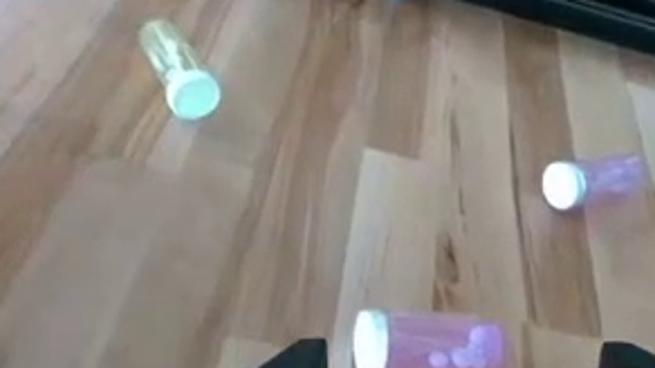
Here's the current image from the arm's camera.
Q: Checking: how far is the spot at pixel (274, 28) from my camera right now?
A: 47.9 centimetres
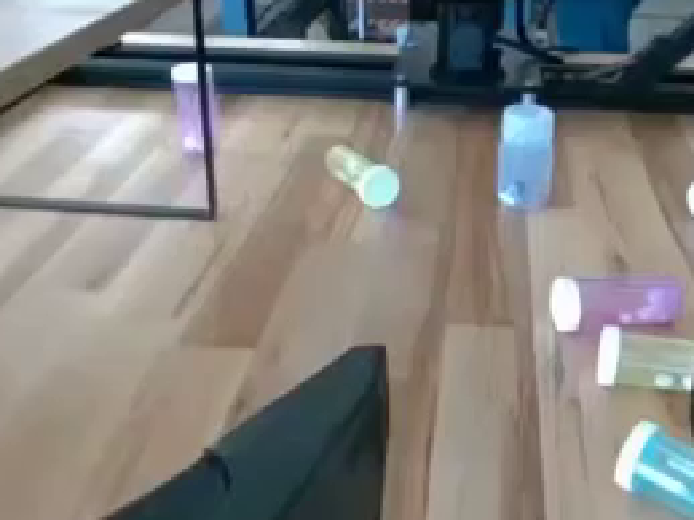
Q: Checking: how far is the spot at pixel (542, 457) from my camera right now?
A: 33.6 centimetres
